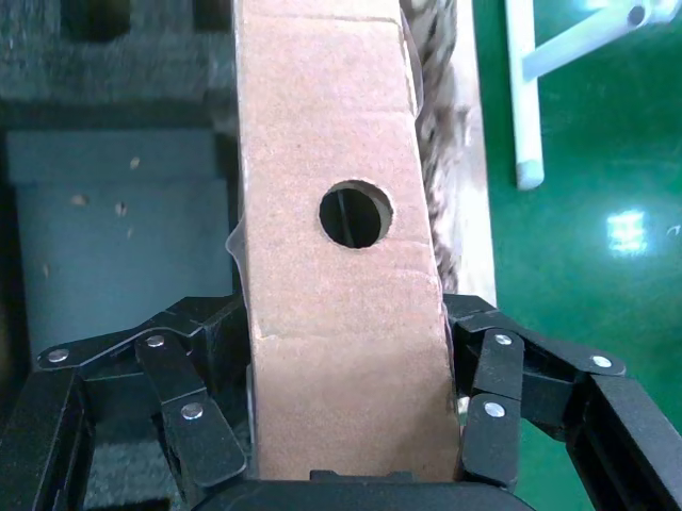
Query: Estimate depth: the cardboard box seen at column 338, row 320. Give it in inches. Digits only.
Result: 4.8
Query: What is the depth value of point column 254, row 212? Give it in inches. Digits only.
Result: 4.8
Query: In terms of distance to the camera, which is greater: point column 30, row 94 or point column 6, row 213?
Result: point column 6, row 213
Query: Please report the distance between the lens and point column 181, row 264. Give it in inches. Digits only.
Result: 15.3
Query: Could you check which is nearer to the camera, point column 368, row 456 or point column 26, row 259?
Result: point column 368, row 456
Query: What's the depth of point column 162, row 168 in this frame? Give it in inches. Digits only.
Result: 14.1
